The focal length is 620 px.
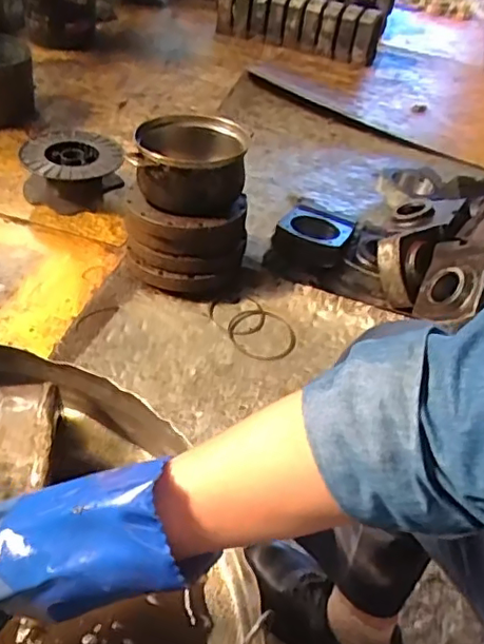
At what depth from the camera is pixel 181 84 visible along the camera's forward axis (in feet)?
6.747

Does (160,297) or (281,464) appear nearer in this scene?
(281,464)

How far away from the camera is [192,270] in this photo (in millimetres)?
1285

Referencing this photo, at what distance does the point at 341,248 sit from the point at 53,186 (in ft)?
2.405

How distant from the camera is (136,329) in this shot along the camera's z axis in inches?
48.29

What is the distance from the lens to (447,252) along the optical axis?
53.26 inches

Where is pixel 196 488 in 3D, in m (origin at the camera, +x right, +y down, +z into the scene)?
(-0.028, 0.101, 0.367)

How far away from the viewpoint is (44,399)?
1.962 feet

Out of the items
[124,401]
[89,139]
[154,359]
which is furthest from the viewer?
[89,139]

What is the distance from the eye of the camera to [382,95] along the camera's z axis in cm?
247.6

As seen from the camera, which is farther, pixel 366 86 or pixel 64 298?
pixel 366 86

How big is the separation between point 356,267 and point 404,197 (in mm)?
358

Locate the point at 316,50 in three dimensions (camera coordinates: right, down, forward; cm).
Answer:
(30.4, -111.9, 263.7)

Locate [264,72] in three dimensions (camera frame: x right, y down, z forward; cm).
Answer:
(7.4, -87.6, 223.4)

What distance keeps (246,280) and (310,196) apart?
1.602 feet

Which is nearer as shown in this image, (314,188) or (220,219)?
(220,219)

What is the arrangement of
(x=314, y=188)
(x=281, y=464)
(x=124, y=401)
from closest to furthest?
(x=281, y=464) < (x=124, y=401) < (x=314, y=188)

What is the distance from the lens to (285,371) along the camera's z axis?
3.954ft

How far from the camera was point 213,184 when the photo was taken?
1241mm

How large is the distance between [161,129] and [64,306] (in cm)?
42.4

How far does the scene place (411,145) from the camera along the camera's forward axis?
2.084 meters

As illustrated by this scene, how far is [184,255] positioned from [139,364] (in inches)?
9.95

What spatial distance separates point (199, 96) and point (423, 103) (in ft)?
3.048
